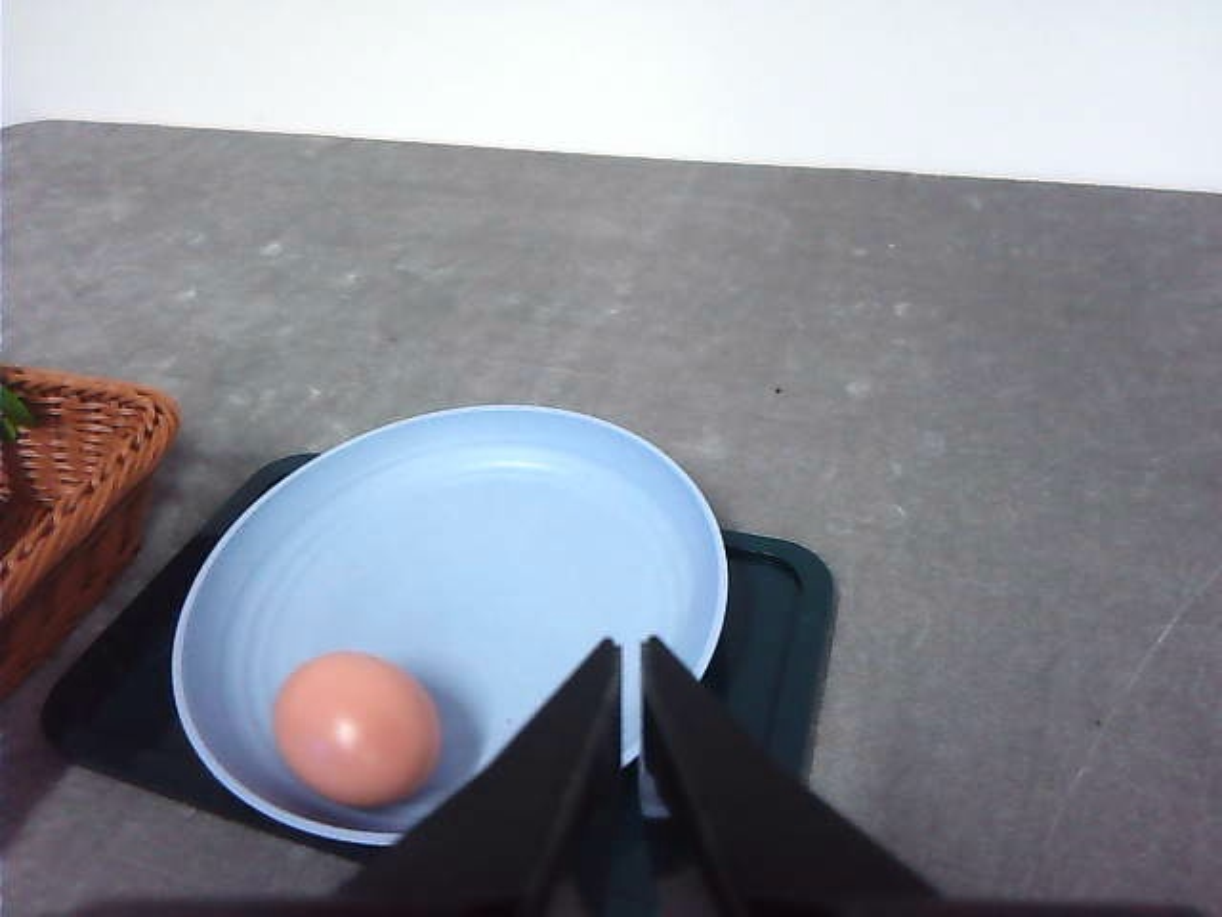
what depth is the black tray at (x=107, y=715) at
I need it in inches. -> About 12.3 inches from the camera.
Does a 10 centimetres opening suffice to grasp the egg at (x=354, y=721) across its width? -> yep
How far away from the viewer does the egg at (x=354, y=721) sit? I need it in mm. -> That's 261 millimetres.
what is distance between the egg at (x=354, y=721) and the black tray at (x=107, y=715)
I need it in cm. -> 11.8 centimetres or so.
